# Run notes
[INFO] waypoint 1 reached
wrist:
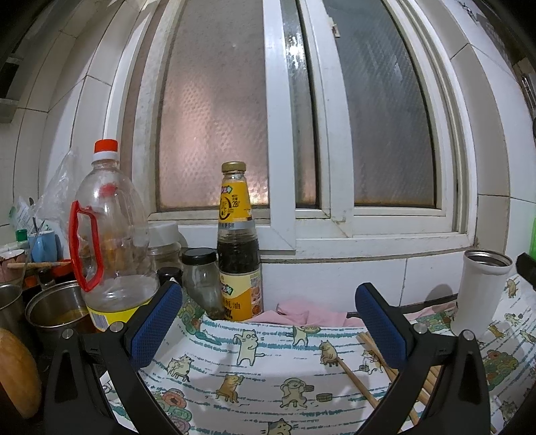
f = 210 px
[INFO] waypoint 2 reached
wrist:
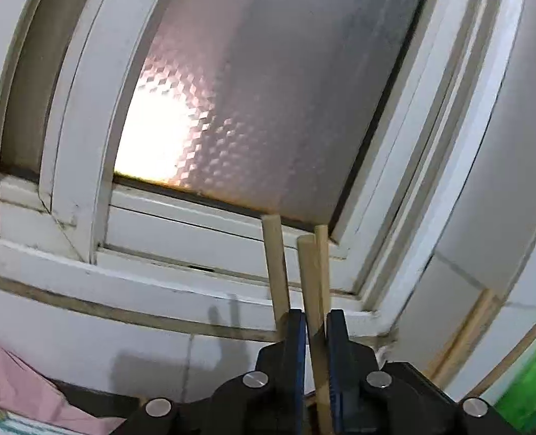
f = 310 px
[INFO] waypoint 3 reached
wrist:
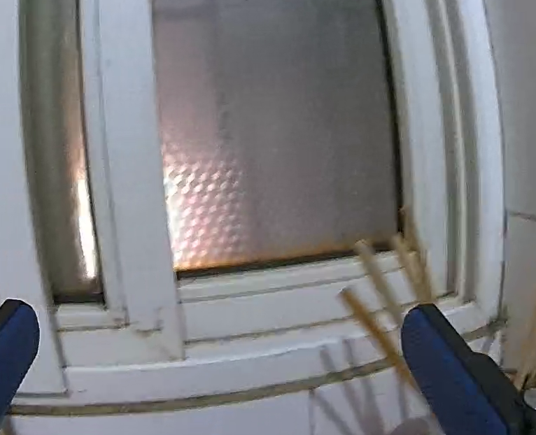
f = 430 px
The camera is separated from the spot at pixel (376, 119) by 0.42 m.
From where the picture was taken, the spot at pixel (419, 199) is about 0.42 m away.
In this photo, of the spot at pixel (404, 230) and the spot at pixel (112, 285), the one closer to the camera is the spot at pixel (112, 285).
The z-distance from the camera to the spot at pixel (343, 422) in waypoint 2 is 0.06 m.
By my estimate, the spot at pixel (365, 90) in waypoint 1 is 0.34 m from the camera.
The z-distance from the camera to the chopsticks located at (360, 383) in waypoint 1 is 0.15 m.
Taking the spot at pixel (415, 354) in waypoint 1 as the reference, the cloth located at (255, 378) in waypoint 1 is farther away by 0.13 m.
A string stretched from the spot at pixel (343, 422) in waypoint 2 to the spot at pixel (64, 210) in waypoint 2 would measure 0.24 m.
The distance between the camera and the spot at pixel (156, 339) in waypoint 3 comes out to 0.33 m.
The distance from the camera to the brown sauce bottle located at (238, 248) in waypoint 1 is 0.26 m.
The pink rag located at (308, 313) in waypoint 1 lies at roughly 0.27 m from the camera.
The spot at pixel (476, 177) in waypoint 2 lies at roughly 0.25 m from the camera.
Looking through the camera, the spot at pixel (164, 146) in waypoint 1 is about 0.37 m away.
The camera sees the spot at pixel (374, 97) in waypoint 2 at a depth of 0.30 m.
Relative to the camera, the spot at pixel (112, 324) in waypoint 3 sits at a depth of 0.32 m.
